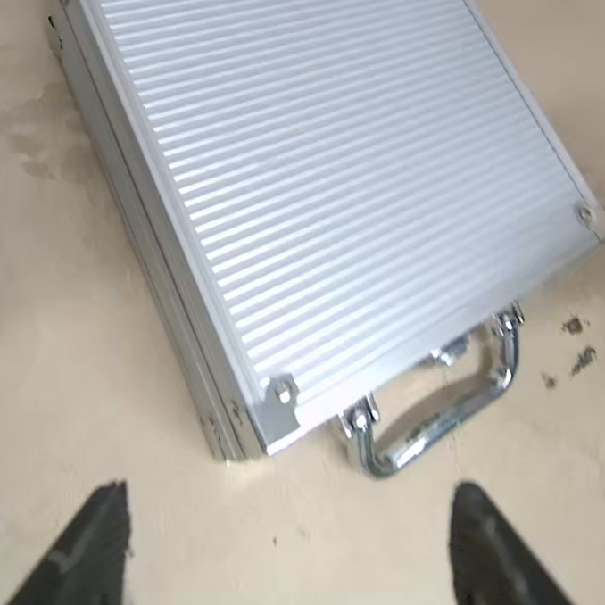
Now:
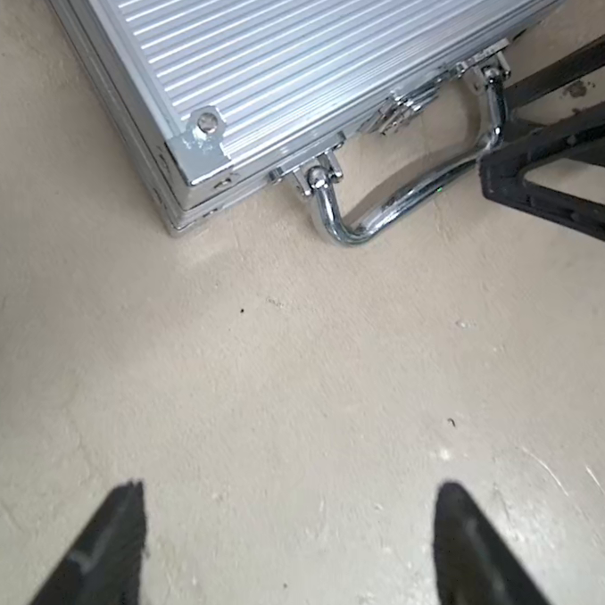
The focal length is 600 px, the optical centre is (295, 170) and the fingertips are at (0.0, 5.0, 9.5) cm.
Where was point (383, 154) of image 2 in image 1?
[405, 385]
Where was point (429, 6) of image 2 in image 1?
[469, 278]
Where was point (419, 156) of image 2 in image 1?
[437, 388]
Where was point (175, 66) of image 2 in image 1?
[257, 330]
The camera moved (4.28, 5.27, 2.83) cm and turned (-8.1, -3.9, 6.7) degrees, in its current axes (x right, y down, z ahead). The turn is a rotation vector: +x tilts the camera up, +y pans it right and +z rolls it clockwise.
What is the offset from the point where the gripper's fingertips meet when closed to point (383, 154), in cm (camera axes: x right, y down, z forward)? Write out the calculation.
Same point in image 1: (405, 385)
Lens distortion: small, but non-square pixels can throw off triangulation
Estimated depth ≈ 26.3 cm
Right of the camera = (x − centre x) × depth ÷ focal length = (383 − 295) × 26.3 ÷ 600 = 3.9 cm
Down from the camera = (y − centre y) × depth ÷ focal length = (154 − 170) × 26.3 ÷ 600 = -0.7 cm
From the fingertips = (right, down, depth) − fingertips = (3.9, -0.7, 26.3) − (0.0, 5.0, 9.5) = (3.9, -5.7, 16.8) cm
Between the fingers? no
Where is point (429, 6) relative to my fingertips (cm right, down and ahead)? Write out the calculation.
Same point in image 1: (469, 278)
Lens distortion: small, but non-square pixels can throw off triangulation
Estimated depth ≈ 22.0 cm
Right of the camera ≈ 4.9 cm
Down from the camera ≈ -5.6 cm
From the fingertips = (right, down, depth) − fingertips = (4.9, -5.6, 22.0) − (0.0, 5.0, 9.5) = (4.9, -10.6, 12.5) cm
Between the fingers? no
